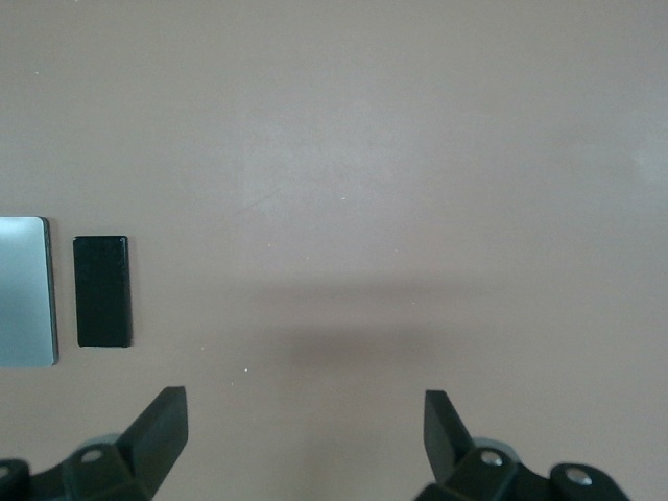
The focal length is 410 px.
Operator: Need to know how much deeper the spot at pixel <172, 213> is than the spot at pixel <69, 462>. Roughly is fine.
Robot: Around 45 centimetres.
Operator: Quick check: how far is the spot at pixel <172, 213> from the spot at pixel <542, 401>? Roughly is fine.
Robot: Around 59 centimetres.
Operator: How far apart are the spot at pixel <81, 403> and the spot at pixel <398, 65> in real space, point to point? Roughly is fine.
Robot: Around 66 centimetres.
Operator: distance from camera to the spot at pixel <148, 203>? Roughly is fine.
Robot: Around 56 centimetres.
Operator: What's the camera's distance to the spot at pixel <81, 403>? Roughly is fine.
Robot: Around 58 centimetres.
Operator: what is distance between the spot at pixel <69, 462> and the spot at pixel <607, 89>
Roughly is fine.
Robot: Around 68 centimetres.
